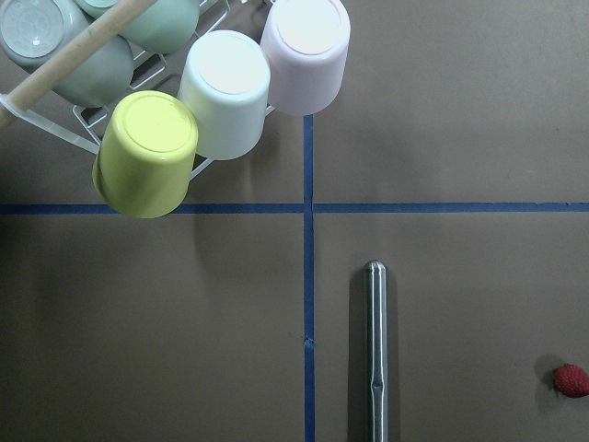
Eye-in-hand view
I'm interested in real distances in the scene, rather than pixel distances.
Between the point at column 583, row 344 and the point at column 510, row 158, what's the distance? 20.1 centimeters
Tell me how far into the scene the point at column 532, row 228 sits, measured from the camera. 43.5 centimeters
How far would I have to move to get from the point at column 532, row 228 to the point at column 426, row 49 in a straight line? 21.5 centimeters
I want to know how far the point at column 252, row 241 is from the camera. 43.4 centimeters
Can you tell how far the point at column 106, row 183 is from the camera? 31.7 centimeters
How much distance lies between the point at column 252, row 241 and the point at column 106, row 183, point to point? 15.9 centimeters
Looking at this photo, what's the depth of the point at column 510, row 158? 44.0 centimeters
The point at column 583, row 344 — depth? 42.7 centimeters
